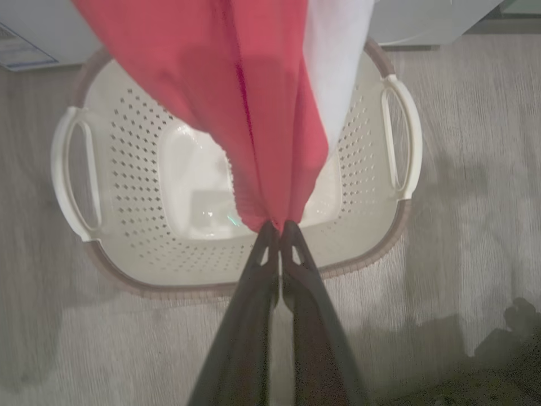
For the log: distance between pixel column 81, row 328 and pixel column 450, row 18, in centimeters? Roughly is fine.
68cm.
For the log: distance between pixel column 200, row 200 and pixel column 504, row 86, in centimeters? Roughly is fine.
58cm.
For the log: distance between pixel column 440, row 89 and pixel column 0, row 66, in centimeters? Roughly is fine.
68cm.
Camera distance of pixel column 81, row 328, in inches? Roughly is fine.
16in.
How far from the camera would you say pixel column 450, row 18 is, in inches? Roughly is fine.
14in.
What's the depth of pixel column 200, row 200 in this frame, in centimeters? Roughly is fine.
41cm.
